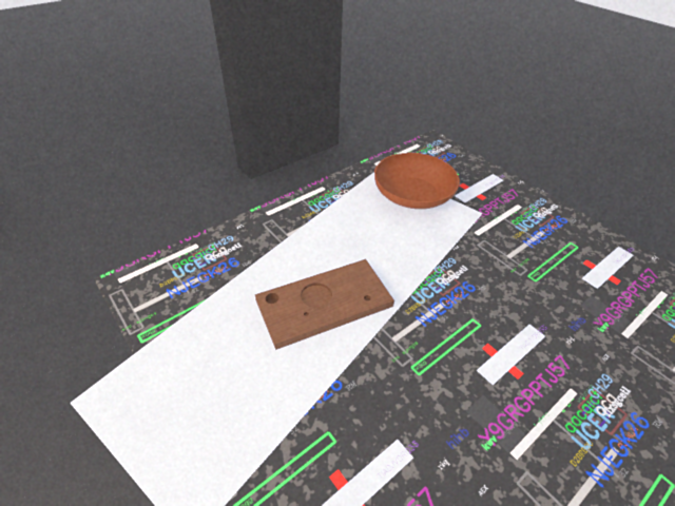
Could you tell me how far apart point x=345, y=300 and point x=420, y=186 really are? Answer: 12.1 in
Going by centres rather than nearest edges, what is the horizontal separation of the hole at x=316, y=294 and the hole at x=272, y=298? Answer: 2.3 in
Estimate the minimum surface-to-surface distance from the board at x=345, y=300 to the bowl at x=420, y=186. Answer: 5.1 in
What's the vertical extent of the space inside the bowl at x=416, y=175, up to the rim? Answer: 1.3 in
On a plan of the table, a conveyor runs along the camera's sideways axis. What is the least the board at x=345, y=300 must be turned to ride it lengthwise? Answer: 25 degrees
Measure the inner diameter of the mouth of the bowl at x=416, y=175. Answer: 5.6 in
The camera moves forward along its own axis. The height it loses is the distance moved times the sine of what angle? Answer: 46 degrees
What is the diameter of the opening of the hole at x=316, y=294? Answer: 1.7 in
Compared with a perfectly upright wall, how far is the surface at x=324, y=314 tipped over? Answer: 90 degrees
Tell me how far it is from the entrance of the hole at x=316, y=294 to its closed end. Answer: 0.2 in
